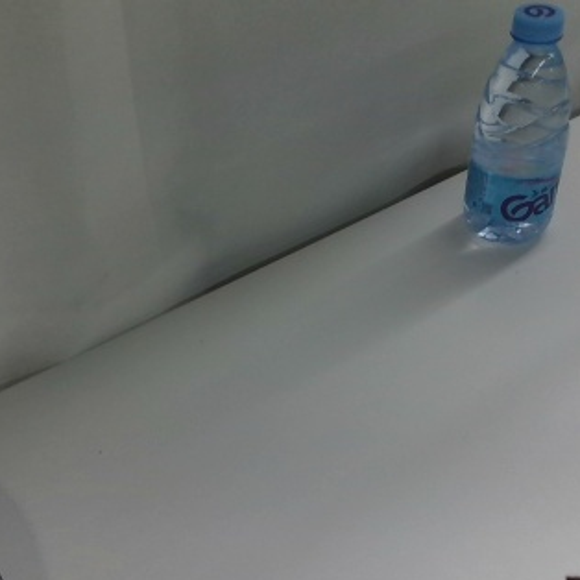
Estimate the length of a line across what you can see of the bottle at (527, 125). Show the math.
Actual size ≈ 6.1 cm
Endpoints: (478, 118), (567, 131)
Size in pixels = √((567 − 478)² + (131 − 118)²) = 90 px
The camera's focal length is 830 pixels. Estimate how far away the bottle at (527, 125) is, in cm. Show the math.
Depth = focal length × actual size ÷ size in pixels = 830 × 6.1 ÷ 90 = 56.3 cm
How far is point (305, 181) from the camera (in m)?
0.616
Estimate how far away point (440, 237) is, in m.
0.630
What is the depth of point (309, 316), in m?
0.581
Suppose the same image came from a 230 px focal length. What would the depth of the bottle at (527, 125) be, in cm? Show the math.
Depth = focal length × actual size ÷ size in pixels = 230 × 6.1 ÷ 90 = 15.6 cm
